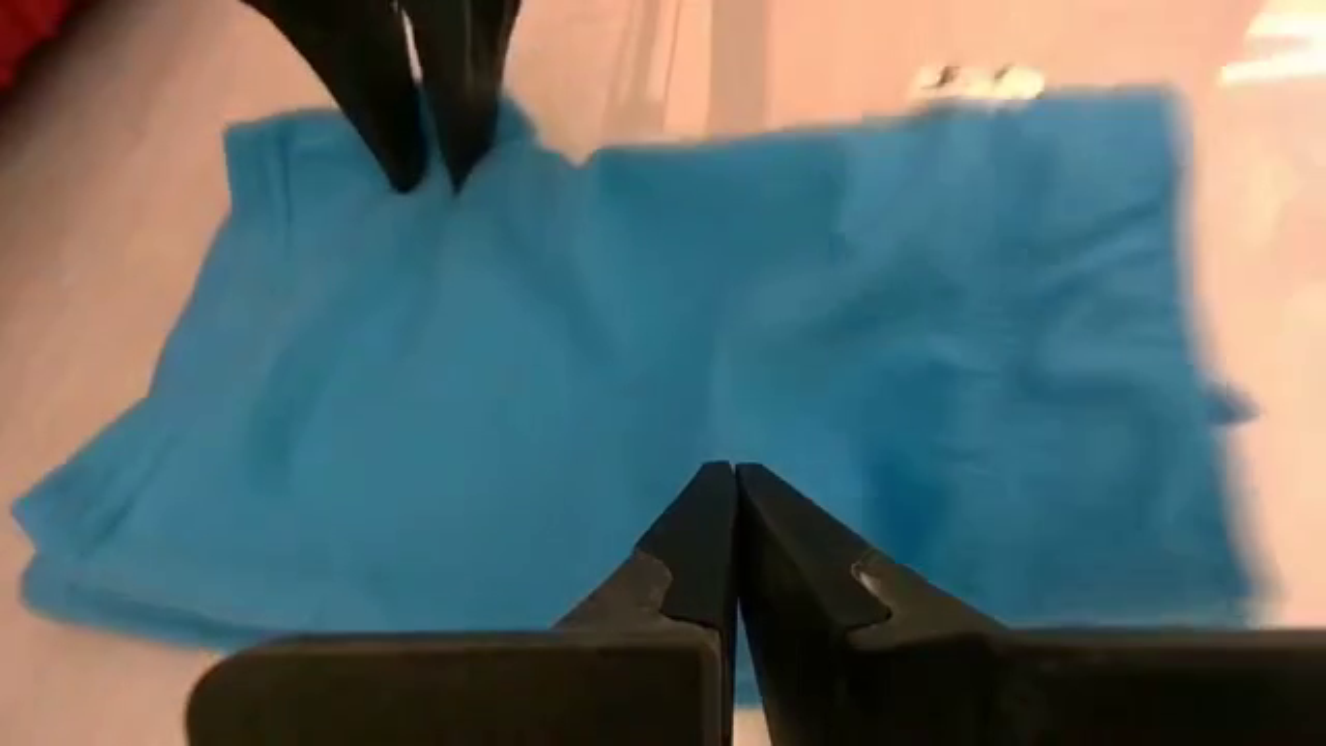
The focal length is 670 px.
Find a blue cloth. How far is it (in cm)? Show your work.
Position in the image: (862, 303)
Endpoints: (153, 381), (1193, 357)
Size in the image = sqrt((1193 - 153)**2 + (381 - 357)**2) = 1040 px
Actual size ~ 28.4 cm
Distance = focal length * actual size / size in the image = 670 * 28.4 / 1040 = 18.3 cm
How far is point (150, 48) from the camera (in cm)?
31.6
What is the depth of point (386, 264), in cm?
21.2
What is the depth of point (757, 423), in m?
0.16
